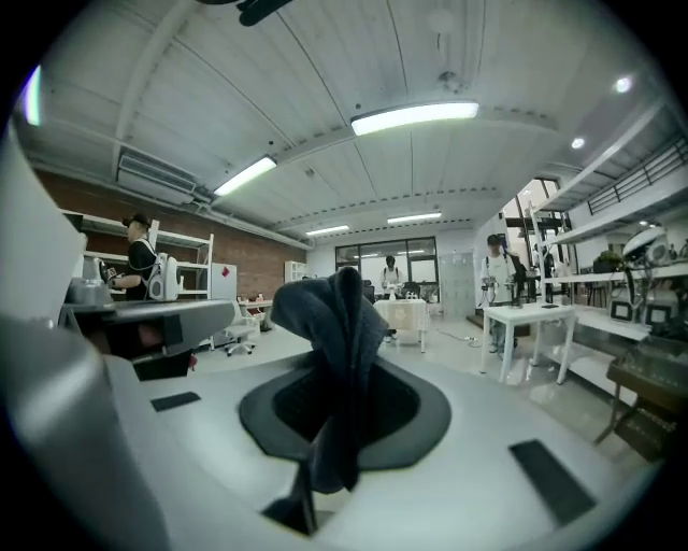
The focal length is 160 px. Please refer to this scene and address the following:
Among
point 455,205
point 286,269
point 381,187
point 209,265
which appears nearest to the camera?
point 209,265

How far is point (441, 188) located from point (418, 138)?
1463 millimetres

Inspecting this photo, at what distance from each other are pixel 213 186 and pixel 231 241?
1369mm

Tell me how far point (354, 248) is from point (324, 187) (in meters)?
2.723

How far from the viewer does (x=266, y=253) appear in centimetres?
425.9

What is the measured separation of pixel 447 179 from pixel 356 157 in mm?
1722

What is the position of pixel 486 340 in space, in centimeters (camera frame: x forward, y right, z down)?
(142.3, 154.2, 76.2)

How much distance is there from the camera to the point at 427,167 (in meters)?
2.191

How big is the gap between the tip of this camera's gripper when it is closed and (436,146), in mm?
2684

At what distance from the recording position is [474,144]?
153.7cm

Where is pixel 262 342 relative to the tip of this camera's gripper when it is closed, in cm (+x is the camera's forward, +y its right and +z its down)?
(270.0, -166.4, 130.9)

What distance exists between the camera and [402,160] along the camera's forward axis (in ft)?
6.881

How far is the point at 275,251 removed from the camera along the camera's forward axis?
15.157ft

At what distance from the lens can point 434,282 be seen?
460.1 cm

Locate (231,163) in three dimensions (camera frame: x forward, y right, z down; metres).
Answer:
(1.812, -1.719, -1.610)

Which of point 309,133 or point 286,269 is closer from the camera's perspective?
point 309,133

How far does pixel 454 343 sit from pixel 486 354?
105.3cm

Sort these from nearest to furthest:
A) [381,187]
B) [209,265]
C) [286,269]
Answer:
[209,265] → [381,187] → [286,269]

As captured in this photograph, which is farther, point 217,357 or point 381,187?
point 381,187

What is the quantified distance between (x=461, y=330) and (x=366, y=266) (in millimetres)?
3253

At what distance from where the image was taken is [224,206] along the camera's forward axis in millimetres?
2925

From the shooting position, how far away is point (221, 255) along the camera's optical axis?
9.985 ft

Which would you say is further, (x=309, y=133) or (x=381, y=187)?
(x=381, y=187)

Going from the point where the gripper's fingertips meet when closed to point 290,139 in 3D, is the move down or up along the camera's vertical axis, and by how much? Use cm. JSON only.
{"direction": "up", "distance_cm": 171.3}

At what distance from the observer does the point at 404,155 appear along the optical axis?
77.65 inches

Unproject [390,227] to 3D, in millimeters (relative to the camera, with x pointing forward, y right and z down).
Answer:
(5047, 1350, -1451)

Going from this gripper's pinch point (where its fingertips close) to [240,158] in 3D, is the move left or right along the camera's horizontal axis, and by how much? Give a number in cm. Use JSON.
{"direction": "left", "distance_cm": 153.2}
